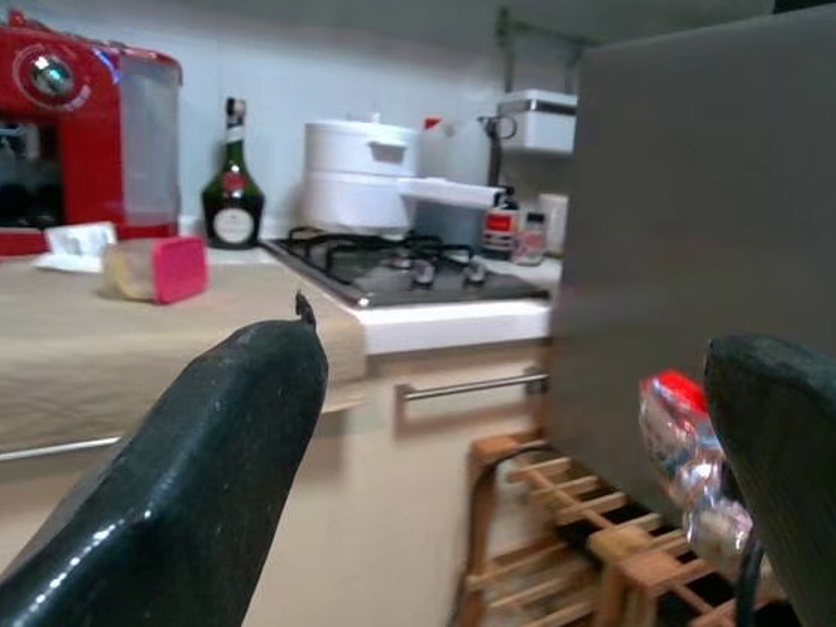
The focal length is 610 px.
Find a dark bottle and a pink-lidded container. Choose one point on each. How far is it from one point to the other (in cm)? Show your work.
Dark bottle: pixel (232, 200), depth: about 95.0 cm
Pink-lidded container: pixel (149, 269), depth: about 58.1 cm
Offset in the image plane: about 13.5 cm
Depth offset = 95.0 - 58.1 = 36.9 cm
Distance = sqrt(offset in the image plane^2 + depth offset^2) = sqrt(13.5^2 + 36.9^2) = 39.3 cm
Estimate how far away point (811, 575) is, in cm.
7.4
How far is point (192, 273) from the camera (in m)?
0.631
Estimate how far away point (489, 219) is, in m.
1.116
